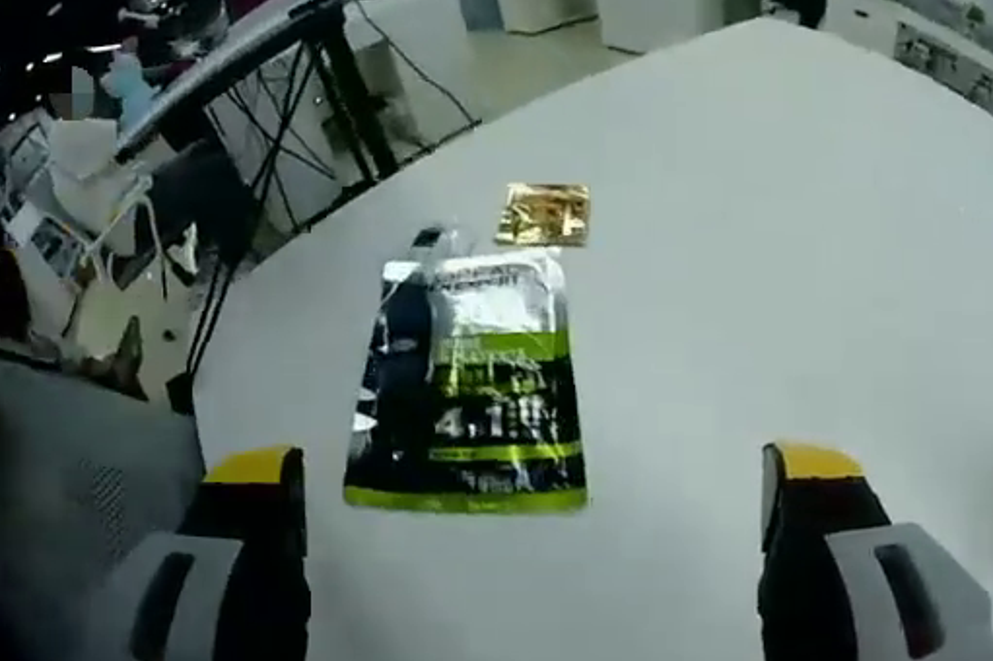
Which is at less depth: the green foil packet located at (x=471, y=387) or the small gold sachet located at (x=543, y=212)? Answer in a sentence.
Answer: Of the green foil packet located at (x=471, y=387) and the small gold sachet located at (x=543, y=212), the shallower in depth is the green foil packet.
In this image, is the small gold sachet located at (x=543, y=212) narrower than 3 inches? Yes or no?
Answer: yes
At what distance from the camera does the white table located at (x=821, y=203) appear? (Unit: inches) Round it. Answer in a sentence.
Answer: From where the picture was taken, the white table located at (x=821, y=203) is about 10 inches away.
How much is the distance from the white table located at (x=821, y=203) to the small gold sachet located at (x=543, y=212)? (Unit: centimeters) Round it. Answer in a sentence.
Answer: Between the white table located at (x=821, y=203) and the small gold sachet located at (x=543, y=212), the distance is 22 centimeters.
